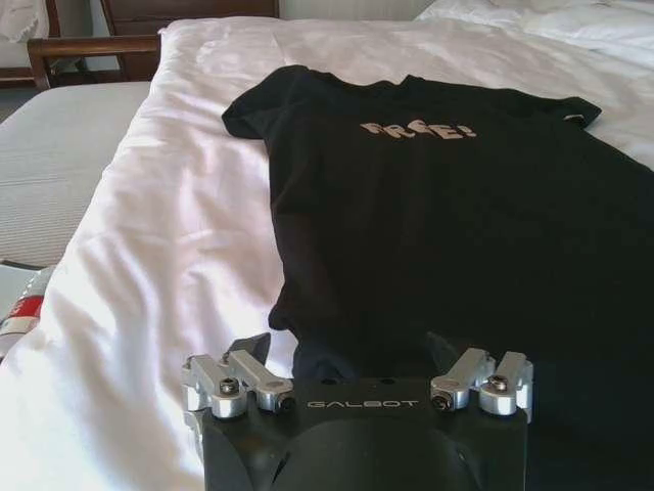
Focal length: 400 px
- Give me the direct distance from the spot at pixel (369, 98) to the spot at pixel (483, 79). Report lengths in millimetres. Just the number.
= 320
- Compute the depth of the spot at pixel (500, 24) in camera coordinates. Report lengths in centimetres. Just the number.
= 135.0
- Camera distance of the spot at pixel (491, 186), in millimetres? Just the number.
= 432
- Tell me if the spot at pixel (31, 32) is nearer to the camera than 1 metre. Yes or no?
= no
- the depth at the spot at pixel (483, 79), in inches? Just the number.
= 32.9
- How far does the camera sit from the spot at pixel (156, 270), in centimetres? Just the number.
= 34.0
